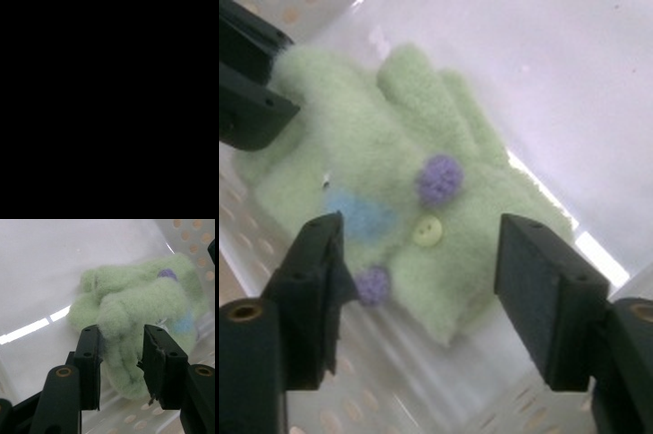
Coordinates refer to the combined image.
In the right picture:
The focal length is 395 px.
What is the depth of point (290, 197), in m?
0.138
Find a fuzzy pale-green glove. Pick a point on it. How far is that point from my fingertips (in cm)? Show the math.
Where the fingertips would meet: pixel (415, 239), depth ≈ 11.2 cm
Fuzzy pale-green glove: pixel (391, 181), depth ≈ 12.6 cm
Forward = object depth − fingertip depth = 12.6 − 11.2 = 1.4 cm
Right of the fingertips ≈ -0.7 cm
Down from the fingertips ≈ -1.8 cm
Total distance = √(forward² + right² + down²) = √(1.4² + (-0.7)² + (-1.8)²) = 2.4 cm
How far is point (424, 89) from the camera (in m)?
0.142
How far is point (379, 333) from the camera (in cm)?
17.1
